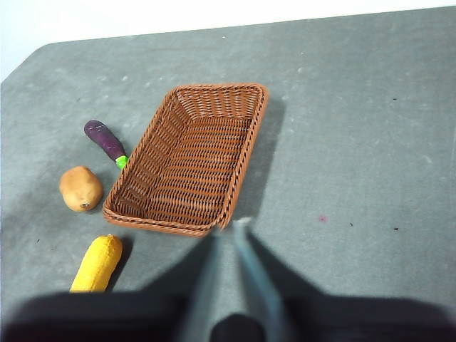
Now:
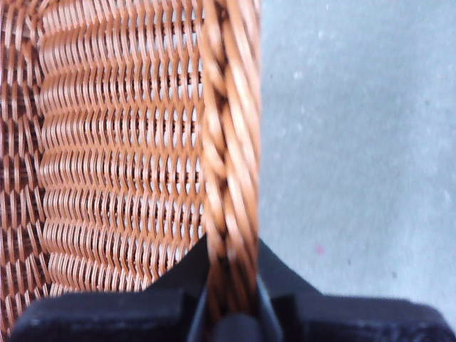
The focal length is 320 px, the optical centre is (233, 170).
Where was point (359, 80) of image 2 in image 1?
[333, 91]
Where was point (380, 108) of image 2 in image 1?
[354, 107]
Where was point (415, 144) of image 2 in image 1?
[390, 127]
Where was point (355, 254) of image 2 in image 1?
[354, 217]
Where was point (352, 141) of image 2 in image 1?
[335, 133]
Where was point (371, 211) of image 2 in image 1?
[362, 181]
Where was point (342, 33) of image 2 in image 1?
[314, 65]
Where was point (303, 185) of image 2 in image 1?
[297, 171]
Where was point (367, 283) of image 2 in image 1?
[370, 240]
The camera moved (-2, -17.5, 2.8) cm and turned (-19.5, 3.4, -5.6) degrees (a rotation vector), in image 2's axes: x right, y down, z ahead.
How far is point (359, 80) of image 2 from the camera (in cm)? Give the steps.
In image 1: (333, 91)
Lens distortion: small
Corrected for the turn = (333, 91) rotated by (19.5, -3.4, 5.6) degrees = (340, -26)
Shift in y = -26 − 80 = -106 px
Pixels from centre = -26 − 170 = -196 px
Depth = (focal length × move down − pixels from centre × move ahead) / shift = (320 × (-17.5) − (-196) × 2.8) / (-106) = (-5600 − (-548.8)) / (-106) = -5051.2 / (-106) = 47.7 cm
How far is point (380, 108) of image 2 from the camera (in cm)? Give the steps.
In image 1: (354, 107)
Lens distortion: small
Corrected for the turn = (354, 107) rotated by (19.5, -3.4, 5.6) degrees = (359, -3)
Shift in y = -3 − 108 = -111 px
Pixels from centre = -3 − 170 = -173 px
Depth = (focal length × move down − pixels from centre × move ahead) / shift = (320 × (-17.5) − (-173) × 2.8) / (-111) = (-5600 − (-484.4)) / (-111) = -5115.6 / (-111) = 46.1 cm
